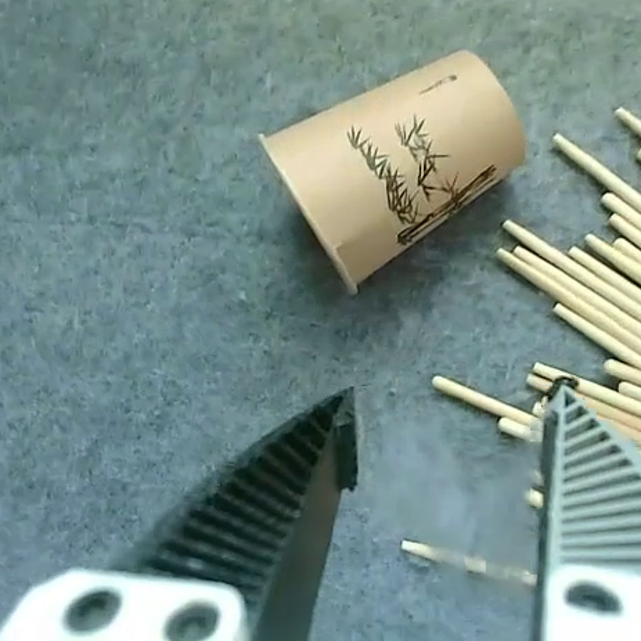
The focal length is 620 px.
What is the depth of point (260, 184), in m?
0.301
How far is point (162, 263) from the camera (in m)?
0.305
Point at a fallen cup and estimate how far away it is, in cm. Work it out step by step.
Location: (396, 164)
Edge pixels: (305, 215), (507, 95)
Size in the image = √((507 − 305)² + (215 − 95)²) = 235 px
Physical size ≈ 9.1 cm
Depth = focal length × physical size ÷ size in the image = 620 × 9.1 ÷ 235 = 24.0 cm
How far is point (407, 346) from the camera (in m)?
0.271
